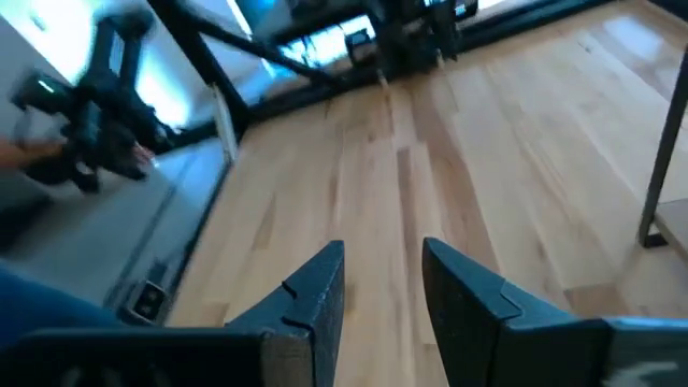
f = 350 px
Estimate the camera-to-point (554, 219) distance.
Around 34 cm
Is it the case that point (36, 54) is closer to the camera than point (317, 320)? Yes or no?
No
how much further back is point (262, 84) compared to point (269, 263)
Around 35 cm
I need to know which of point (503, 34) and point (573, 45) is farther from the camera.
Point (503, 34)
